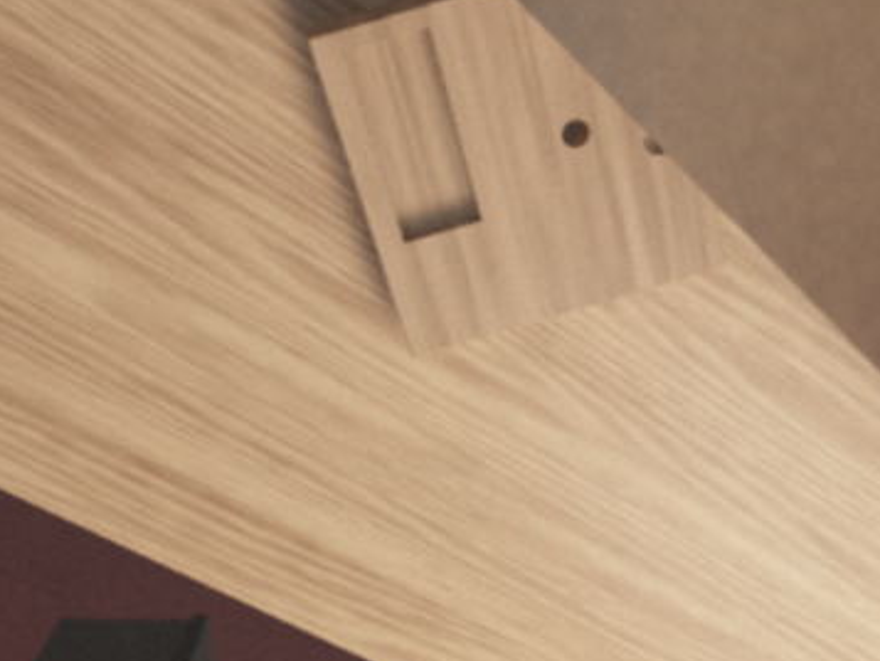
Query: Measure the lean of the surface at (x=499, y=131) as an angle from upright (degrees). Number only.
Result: 90
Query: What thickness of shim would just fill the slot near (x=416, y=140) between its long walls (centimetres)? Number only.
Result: 2
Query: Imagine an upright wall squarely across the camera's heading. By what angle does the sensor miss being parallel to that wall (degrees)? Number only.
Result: 62
